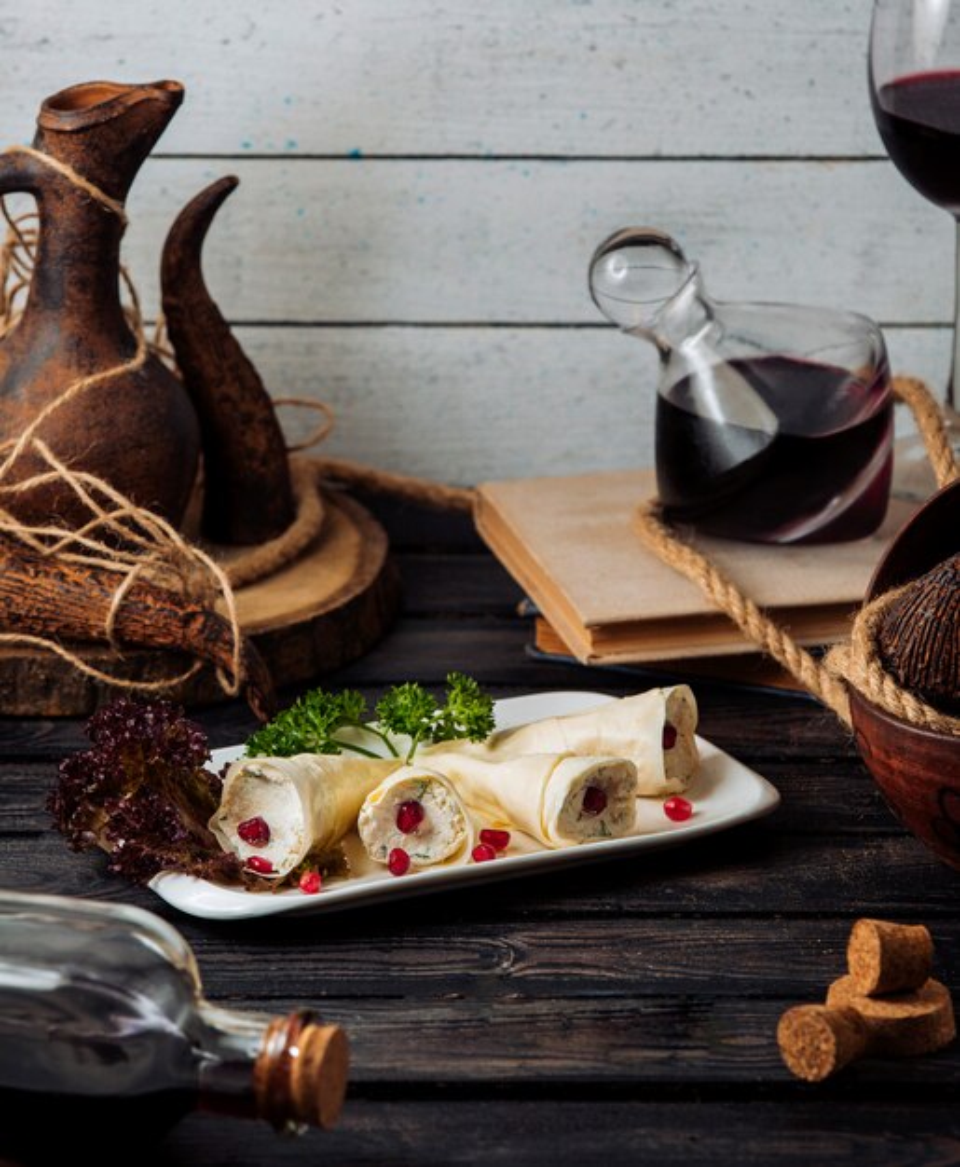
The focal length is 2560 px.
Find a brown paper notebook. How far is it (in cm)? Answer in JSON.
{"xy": [649, 593], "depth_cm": 104.1}
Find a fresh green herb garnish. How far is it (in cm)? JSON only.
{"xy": [390, 720], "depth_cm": 94.2}
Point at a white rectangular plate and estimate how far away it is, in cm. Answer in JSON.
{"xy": [524, 854], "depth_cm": 87.8}
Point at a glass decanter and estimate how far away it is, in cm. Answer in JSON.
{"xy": [754, 403], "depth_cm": 107.2}
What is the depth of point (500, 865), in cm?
87.2
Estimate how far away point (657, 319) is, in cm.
108.5
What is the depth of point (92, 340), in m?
1.038
